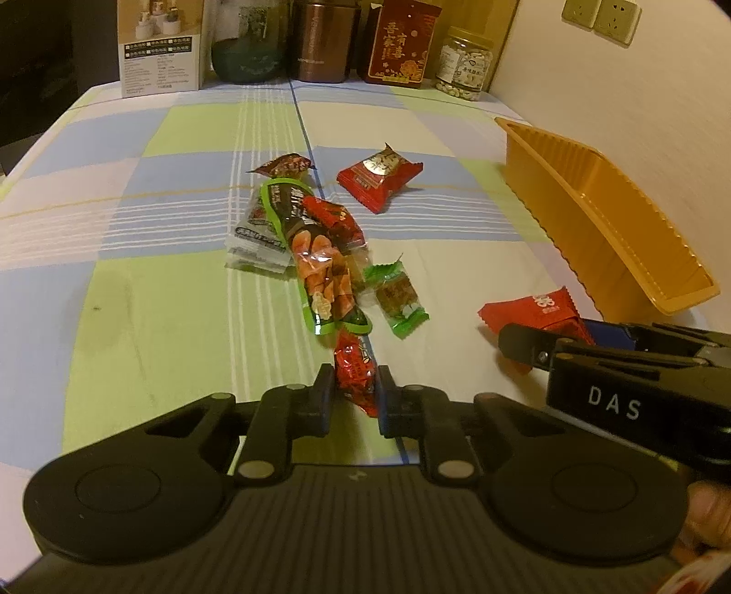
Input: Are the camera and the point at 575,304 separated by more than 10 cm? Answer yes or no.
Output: Yes.
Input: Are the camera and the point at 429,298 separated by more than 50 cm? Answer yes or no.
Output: No.
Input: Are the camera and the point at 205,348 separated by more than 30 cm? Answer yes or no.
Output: No.
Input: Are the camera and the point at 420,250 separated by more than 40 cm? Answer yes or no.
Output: No.
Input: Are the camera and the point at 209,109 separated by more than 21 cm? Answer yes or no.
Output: Yes.
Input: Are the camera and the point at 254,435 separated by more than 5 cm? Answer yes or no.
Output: Yes.
